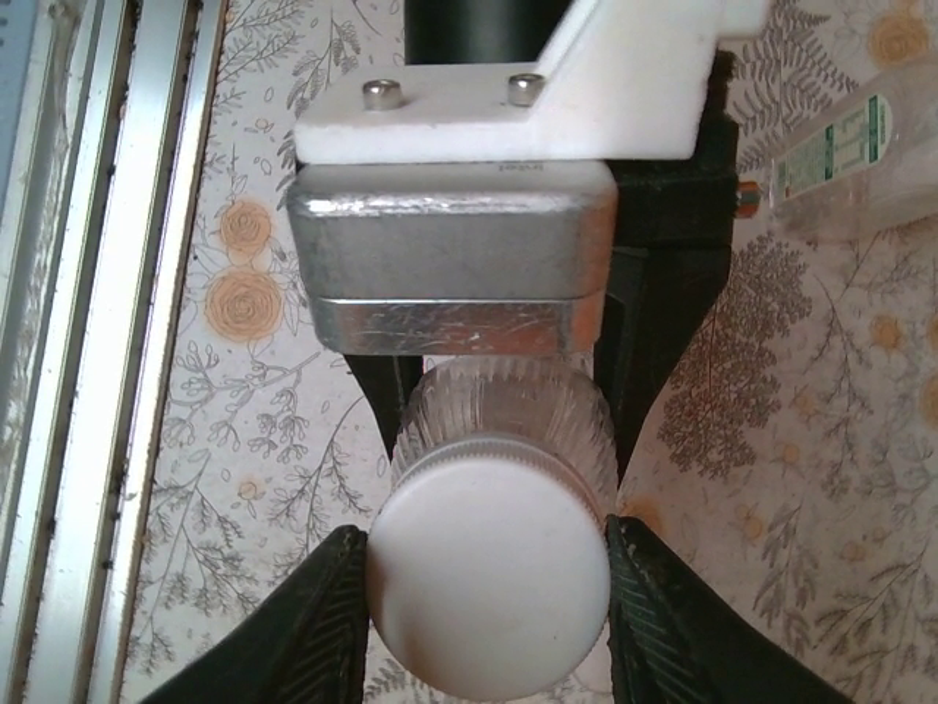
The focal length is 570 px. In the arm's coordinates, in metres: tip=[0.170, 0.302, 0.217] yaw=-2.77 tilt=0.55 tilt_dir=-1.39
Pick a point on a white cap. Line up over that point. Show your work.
White cap: at (490, 563)
Going straight down, the gripper lands at: (483, 548)
Offset right in the image ≈ 0.000 m
Offset up in the image ≈ -0.001 m
Image right, in the arm's axes = (cos(yaw), sin(yaw)) = (cos(-2.77), sin(-2.77)) = (-0.932, -0.363)
Image up, in the arm's axes = (-sin(yaw), cos(yaw)) = (0.363, -0.932)
Move = offset right · image right + offset up · image up = 0.000 · (-0.932, -0.363) + (-0.001) · (0.363, -0.932) = (0.000, 0.001) m
Target = tip + move = (0.170, 0.302) + (0.000, 0.001) = (0.170, 0.303) m
Length of the move = √(0.000² + 0.001²) = 0.001 m
Lined up before moving (within 0.02 m)? 0.001 < 0.02, so yes
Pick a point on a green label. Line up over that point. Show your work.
Green label: at (852, 143)
Going straight down, the gripper lands at: (483, 548)
Offset right in the image ≈ 0.187 m
Offset up in the image ≈ 0.139 m
Image right, in the arm's axes = (cos(yaw), sin(yaw)) = (cos(-2.77), sin(-2.77)) = (-0.932, -0.363)
Image up, in the arm's axes = (-sin(yaw), cos(yaw)) = (0.363, -0.932)
Move = offset right · image right + offset up · image up = 0.187 · (-0.932, -0.363) + 0.139 · (0.363, -0.932) = (-0.124, -0.197) m
Target = tip + move = (0.170, 0.302) + (-0.124, -0.197) = (0.046, 0.105) m
Length of the move = √((-0.124)² + (-0.197)²) = 0.233 m
Lined up before moving (within 0.02 m)? 0.233 ≥ 0.02, so no
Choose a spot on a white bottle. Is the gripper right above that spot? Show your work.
White bottle: at (855, 175)
Going straight down, the gripper lands at: (483, 548)
Offset right in the image ≈ 0.189 m
Offset up in the image ≈ 0.123 m
Image right, in the arm's axes = (cos(yaw), sin(yaw)) = (cos(-2.77), sin(-2.77)) = (-0.932, -0.363)
Image up, in the arm's axes = (-sin(yaw), cos(yaw)) = (0.363, -0.932)
Move = offset right · image right + offset up · image up = 0.189 · (-0.932, -0.363) + 0.123 · (0.363, -0.932) = (-0.131, -0.183) m
Target = tip + move = (0.170, 0.302) + (-0.131, -0.183) = (0.039, 0.119) m
Length of the move = √((-0.131)² + (-0.183)²) = 0.225 m
Lined up (within 0.02 m)? 0.225 ≥ 0.02, so no
